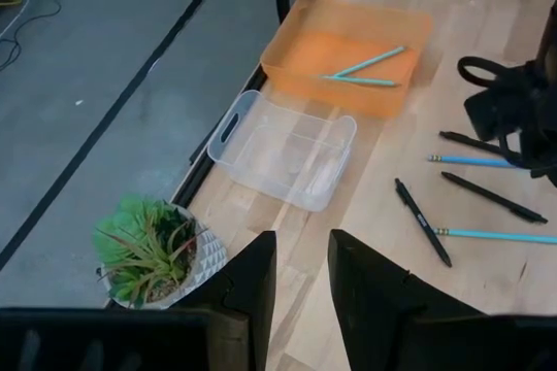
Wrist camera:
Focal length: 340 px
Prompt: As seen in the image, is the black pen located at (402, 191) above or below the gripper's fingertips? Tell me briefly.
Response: The black pen located at (402, 191) appears above the gripper's fingertips in the image.

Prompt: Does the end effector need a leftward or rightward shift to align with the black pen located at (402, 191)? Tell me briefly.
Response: Hmm, right.

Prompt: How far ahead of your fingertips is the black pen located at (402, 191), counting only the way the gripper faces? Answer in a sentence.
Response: It's 37 centimetres.

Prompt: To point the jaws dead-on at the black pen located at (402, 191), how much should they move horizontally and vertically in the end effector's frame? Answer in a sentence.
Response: Shift 18 centimetres right and 12 centimetres down.

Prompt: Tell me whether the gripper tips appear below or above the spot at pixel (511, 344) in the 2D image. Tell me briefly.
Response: The gripper tips appear above the spot at pixel (511, 344) in the 2D image.

